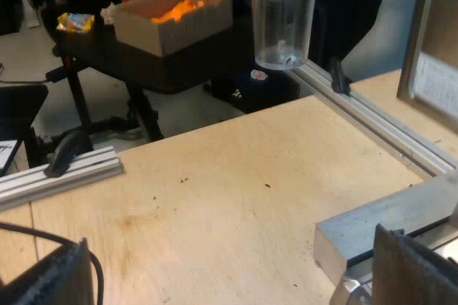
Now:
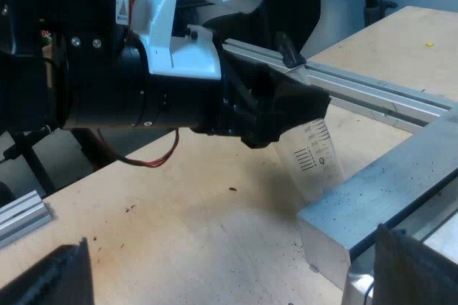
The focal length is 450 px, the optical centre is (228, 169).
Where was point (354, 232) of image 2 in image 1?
[354, 248]
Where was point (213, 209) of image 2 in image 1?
[250, 198]
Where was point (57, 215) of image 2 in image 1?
[126, 170]
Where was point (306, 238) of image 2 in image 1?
[318, 242]
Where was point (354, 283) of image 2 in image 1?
[345, 284]
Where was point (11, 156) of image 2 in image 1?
[55, 78]
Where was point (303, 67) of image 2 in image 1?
[346, 95]
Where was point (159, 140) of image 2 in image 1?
[213, 127]
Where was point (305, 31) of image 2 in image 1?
[356, 37]
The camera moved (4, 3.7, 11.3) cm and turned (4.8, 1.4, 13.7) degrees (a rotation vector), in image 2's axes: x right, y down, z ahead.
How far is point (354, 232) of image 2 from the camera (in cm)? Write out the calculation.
Same point in image 1: (354, 248)
Lens distortion: small
Without the rotation = (354, 248) rotated by (-4.8, -1.4, -13.7) degrees = (364, 255)
Disparity in y = 255 - 232 = 23 px
Pixels from centre = 255 - 169 = 86 px
Depth = (focal length * move down - pixels from centre * move ahead) / disparity = (450 * 3.7 - 86 * 11.3) / 23 = (1665 - 971.8) / 23 = 693.2 / 23 = 30.1 cm
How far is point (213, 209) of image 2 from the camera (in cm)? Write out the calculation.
Same point in image 1: (250, 198)
Lens distortion: small
Without the rotation = (250, 198) rotated by (-4.8, -1.4, -13.7) degrees = (250, 231)
Disparity in x = 250 - 213 = 37 px
Pixels from centre = 250 - 228 = 22 px
Depth = (focal length * move right - pixels from centre * move ahead) / disparity = (450 * 4 - 22 * 11.3) / 37 = (1800 - 248.6) / 37 = 1551.4 / 37 = 41.9 cm
